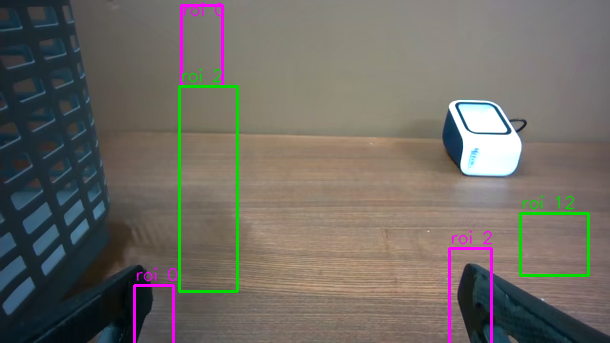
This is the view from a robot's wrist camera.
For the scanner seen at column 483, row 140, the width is 124 mm.
